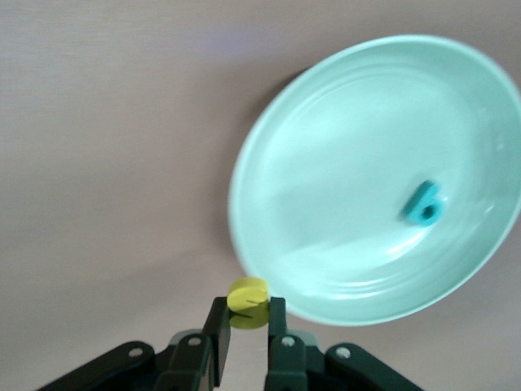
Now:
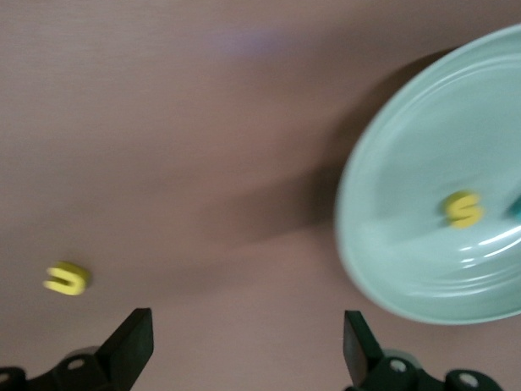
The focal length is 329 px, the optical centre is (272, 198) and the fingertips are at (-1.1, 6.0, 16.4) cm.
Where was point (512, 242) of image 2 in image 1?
[412, 243]
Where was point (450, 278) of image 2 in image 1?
[357, 281]
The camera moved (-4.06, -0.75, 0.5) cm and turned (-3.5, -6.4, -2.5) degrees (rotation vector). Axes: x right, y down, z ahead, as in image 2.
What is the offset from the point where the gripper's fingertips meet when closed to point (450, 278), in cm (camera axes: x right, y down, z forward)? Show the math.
Same point in image 1: (357, 281)
Lens distortion: small
With the camera's turn undone = (357, 281) rotated by (3.5, 6.4, 2.5) degrees = (393, 267)
Disparity in x = 393 - 450 = -57 px
Pixels from centre = 393 - 272 = 121 px
Depth = (focal length × move right - pixels from centre × move ahead) / disparity = (329 × (-4.06) - 121 × 0.5) / (-57) = (-1335.74 - 60.5) / (-57) = -1396.24 / (-57) = 24.5 cm
Right of the camera ≈ 13.4 cm
Down from the camera ≈ 6.1 cm
Offset = (right, down, depth) - fingertips = (13.4, 6.1, 24.5) - (-1.1, 6.0, 16.4) = (14.5, 0.1, 8.1) cm
Between the fingers? no
